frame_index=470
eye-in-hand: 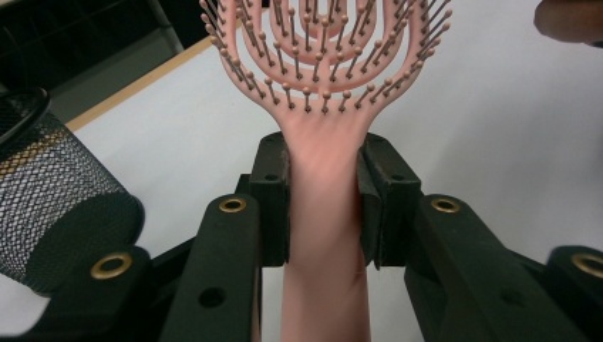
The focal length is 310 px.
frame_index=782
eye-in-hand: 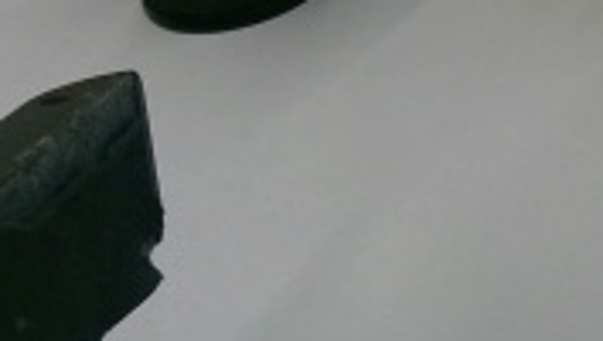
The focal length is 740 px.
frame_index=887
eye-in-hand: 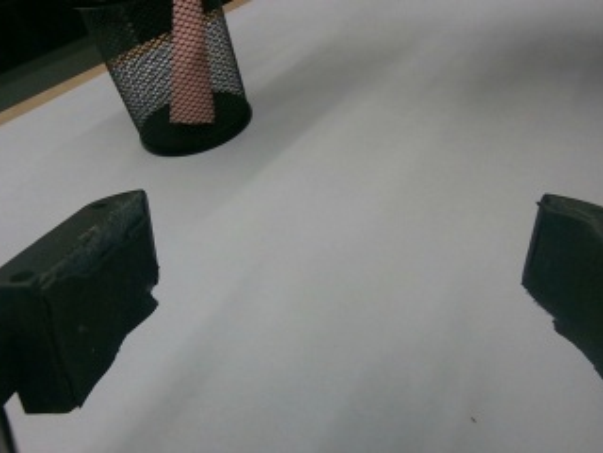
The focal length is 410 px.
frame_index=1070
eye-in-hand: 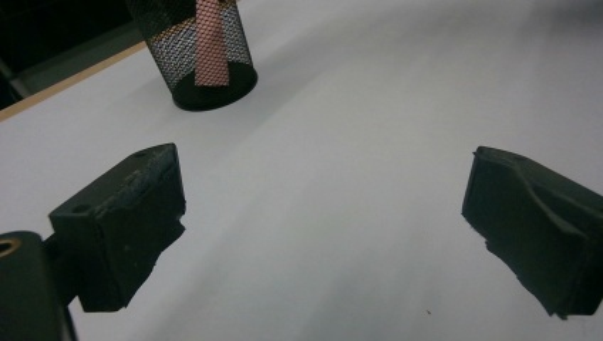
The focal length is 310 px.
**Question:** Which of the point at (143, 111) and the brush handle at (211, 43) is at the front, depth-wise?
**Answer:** The brush handle at (211, 43).

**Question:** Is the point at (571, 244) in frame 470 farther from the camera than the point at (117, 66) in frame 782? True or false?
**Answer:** False.

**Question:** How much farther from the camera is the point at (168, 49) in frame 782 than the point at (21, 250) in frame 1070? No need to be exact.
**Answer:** 9 in.

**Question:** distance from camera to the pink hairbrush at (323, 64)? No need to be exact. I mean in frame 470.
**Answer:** Approximately 4 in.

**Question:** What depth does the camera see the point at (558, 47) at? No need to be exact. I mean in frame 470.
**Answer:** Approximately 10 in.

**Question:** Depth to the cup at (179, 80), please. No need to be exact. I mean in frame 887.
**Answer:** Approximately 10 in.

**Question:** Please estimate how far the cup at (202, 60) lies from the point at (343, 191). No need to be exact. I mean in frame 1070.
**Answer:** Approximately 7 in.

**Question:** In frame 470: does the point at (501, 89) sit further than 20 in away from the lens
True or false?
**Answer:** False.

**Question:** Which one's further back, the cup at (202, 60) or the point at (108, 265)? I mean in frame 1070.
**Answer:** The cup at (202, 60).

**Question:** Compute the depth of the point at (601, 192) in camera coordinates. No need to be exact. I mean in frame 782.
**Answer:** Approximately 7 in.

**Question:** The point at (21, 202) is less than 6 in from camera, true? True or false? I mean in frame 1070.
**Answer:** False.

